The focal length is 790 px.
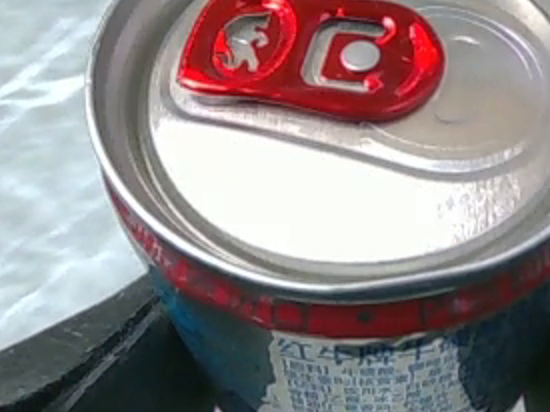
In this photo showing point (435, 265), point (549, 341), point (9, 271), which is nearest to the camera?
point (435, 265)

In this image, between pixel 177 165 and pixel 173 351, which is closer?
pixel 177 165

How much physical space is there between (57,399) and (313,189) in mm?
33

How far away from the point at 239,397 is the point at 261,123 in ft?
0.128

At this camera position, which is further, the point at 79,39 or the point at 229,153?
the point at 79,39

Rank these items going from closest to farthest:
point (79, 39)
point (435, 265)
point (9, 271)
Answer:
point (435, 265) → point (9, 271) → point (79, 39)

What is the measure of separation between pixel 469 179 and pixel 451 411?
35 mm

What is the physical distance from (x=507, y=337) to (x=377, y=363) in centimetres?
1.5

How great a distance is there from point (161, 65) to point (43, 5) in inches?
16.64

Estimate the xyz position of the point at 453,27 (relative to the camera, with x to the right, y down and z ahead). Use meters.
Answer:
(0.019, -0.019, 0.082)

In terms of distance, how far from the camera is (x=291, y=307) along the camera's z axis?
0.244ft

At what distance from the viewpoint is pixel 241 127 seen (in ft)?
0.269

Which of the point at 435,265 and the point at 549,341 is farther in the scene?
the point at 549,341

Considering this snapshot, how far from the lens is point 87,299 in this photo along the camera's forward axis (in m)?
0.388

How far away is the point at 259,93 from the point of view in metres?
0.081

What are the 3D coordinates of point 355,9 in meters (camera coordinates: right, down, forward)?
(0.009, -0.021, 0.083)

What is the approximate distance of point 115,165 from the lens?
81mm

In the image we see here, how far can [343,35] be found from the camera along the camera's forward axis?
3.26 inches

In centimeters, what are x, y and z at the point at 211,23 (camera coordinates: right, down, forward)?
(-0.7, -2.0, 8.6)

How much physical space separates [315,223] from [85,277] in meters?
0.333

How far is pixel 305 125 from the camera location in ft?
0.265

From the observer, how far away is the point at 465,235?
0.237 ft

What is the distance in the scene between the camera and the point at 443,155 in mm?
76
